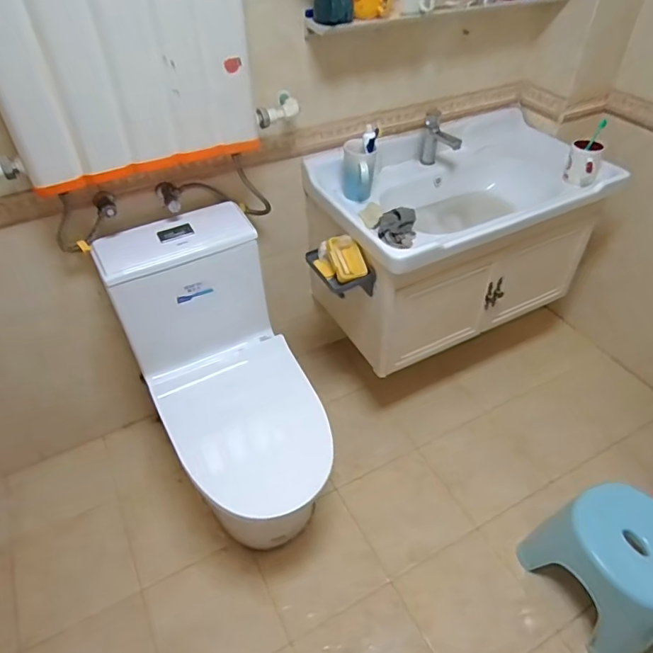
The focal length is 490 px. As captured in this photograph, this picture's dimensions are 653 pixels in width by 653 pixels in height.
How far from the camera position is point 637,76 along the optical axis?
4.891ft

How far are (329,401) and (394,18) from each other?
1.08m

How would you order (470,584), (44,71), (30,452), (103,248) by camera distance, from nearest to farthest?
(44,71) < (103,248) < (470,584) < (30,452)

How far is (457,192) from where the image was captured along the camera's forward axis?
1.52m

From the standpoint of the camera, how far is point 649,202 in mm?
1577

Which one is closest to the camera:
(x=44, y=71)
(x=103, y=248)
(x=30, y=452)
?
(x=44, y=71)

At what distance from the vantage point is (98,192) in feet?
3.67

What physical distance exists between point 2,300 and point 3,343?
14.1cm

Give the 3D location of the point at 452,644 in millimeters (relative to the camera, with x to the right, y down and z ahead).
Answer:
(304, 769, 1184)

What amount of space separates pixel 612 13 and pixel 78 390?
1.94 meters

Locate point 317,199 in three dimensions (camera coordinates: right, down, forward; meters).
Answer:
(-0.025, -0.365, 1.408)

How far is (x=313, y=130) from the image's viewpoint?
1320mm

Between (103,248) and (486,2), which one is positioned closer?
(103,248)

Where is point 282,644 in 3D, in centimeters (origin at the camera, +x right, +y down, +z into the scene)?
(-10.5, 76.8, 118.5)

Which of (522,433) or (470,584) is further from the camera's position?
(522,433)

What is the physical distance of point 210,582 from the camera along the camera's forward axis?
126.3 cm

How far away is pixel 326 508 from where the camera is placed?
1.41m

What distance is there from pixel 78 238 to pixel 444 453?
1.20 m

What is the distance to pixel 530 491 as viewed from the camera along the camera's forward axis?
56.44 inches

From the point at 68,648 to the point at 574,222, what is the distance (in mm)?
1712

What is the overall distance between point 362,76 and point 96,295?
3.020 feet

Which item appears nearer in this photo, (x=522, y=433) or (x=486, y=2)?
(x=486, y=2)

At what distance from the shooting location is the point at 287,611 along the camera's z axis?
4.040 feet
